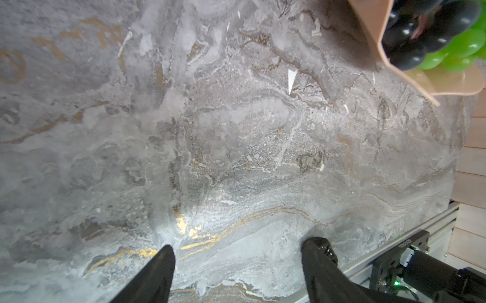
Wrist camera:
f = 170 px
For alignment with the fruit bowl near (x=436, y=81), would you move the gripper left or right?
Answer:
right
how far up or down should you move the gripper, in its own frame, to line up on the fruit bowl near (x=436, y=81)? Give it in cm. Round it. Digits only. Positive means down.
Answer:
-8
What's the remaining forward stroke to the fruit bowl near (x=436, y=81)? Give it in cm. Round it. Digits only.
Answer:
10
